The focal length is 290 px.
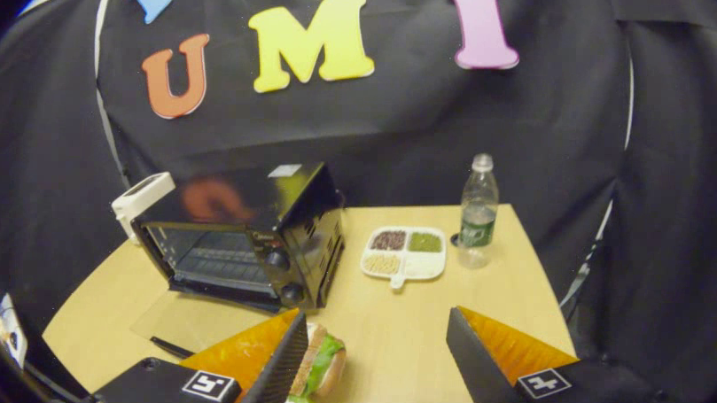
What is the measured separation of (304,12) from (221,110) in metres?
0.406

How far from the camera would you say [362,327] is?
404mm

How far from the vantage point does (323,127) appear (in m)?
0.756

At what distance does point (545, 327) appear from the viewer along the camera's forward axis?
0.328 meters

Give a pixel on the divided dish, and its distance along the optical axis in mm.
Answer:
(406, 251), 552 mm

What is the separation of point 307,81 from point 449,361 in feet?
2.537

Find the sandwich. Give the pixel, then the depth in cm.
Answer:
[319,369], 24.4 cm

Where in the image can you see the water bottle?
(477, 210)

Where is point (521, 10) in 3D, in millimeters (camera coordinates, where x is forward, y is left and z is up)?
(500, -431, 586)

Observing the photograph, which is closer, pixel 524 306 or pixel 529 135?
pixel 524 306

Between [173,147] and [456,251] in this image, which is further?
[173,147]

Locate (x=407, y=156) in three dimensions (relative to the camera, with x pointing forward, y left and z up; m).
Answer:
(0.762, -0.132, 0.139)

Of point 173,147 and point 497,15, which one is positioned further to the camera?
point 173,147

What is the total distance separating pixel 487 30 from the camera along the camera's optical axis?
559 millimetres

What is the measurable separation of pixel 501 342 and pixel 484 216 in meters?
0.378

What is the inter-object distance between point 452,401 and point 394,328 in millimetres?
164

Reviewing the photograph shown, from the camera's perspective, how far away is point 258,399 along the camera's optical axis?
6.6 centimetres

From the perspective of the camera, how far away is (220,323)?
0.429 metres

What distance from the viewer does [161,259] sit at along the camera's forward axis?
488 mm

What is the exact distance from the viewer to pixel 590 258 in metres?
0.745
